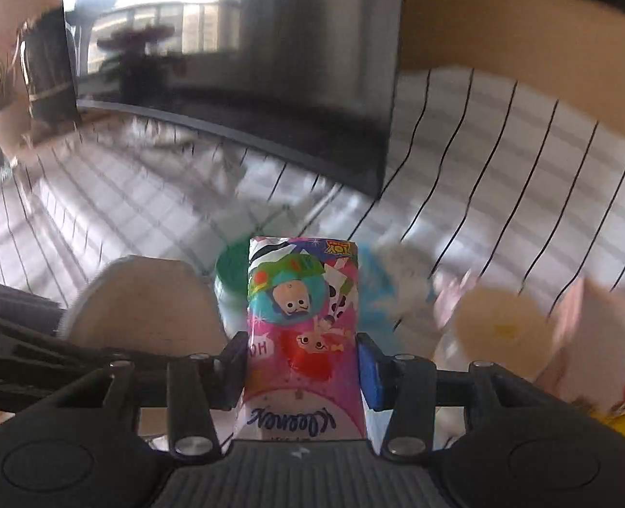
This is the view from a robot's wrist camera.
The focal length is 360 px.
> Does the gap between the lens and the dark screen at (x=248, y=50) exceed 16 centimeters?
Yes.
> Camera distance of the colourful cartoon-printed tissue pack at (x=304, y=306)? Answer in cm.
12.4 centimeters.
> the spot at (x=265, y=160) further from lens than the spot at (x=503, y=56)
Yes.
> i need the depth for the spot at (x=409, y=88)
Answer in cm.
37.8 centimeters.
